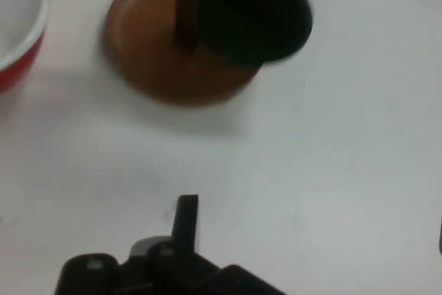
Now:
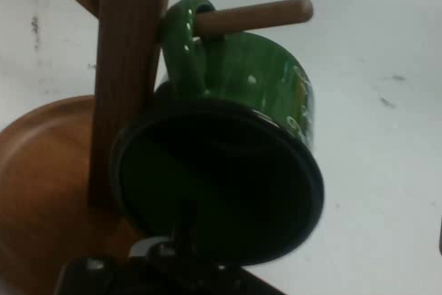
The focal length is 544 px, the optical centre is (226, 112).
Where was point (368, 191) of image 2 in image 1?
[362, 22]
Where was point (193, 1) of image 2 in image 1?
out of view
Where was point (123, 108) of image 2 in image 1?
out of view
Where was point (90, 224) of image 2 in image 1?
[179, 50]
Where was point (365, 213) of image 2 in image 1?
[359, 36]
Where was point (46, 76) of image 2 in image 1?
out of view
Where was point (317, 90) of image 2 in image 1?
out of view
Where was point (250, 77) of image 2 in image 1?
out of view
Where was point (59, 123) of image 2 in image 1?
out of view
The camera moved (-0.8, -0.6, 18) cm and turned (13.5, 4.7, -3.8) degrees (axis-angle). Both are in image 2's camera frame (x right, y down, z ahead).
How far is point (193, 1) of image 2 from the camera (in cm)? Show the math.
Same point in image 1: out of view, so can't triangulate
Depth ≈ 22.5 cm
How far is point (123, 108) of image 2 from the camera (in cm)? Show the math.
Same point in image 1: out of view, so can't triangulate
Depth ≈ 24.5 cm
